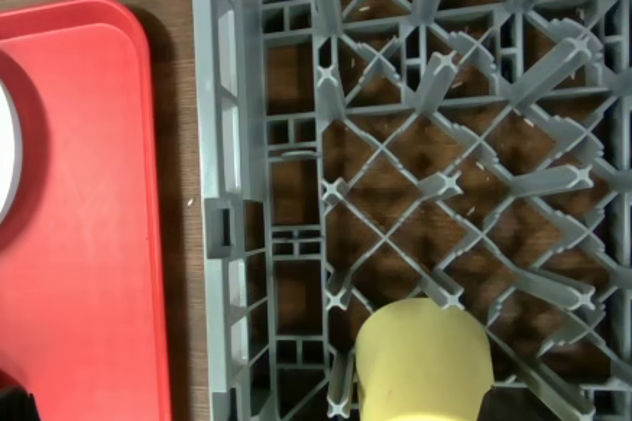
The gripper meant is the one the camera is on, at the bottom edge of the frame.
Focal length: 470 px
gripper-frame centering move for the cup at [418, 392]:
right: 0.072m, then down: 0.076m
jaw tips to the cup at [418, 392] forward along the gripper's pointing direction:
0.088m
